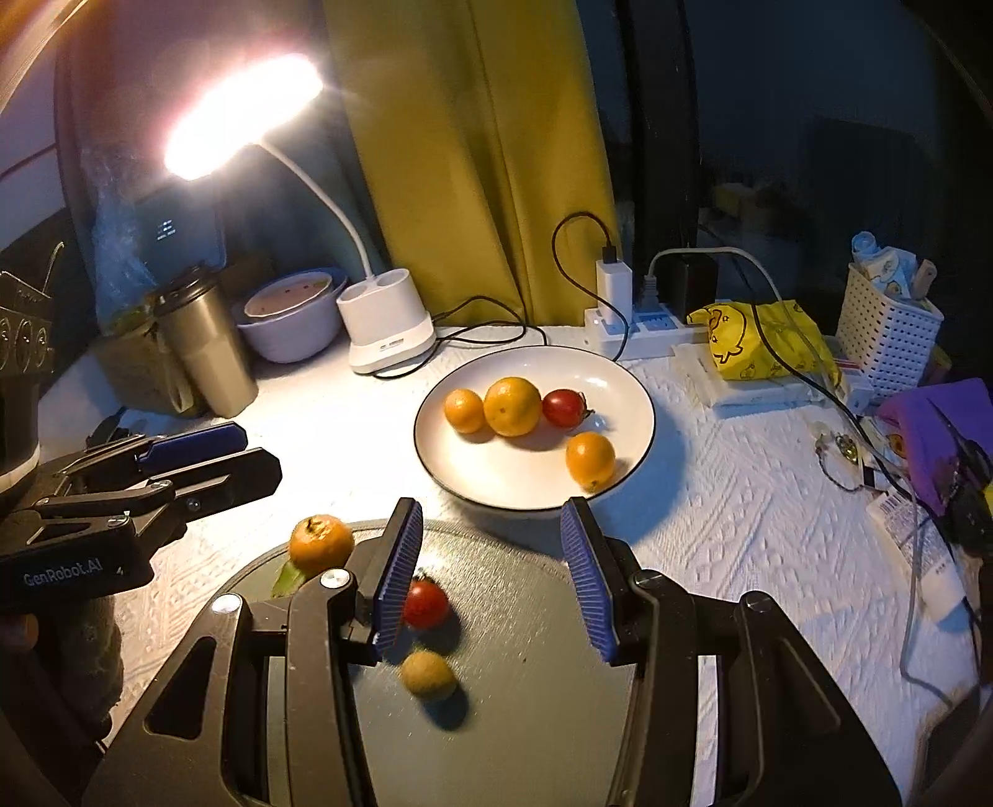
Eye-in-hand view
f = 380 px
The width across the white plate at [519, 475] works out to 17 centimeters.
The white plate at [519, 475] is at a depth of 27 centimeters.
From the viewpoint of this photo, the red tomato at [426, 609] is 18 centimeters away.
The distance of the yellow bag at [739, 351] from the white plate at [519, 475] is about 21 centimeters.
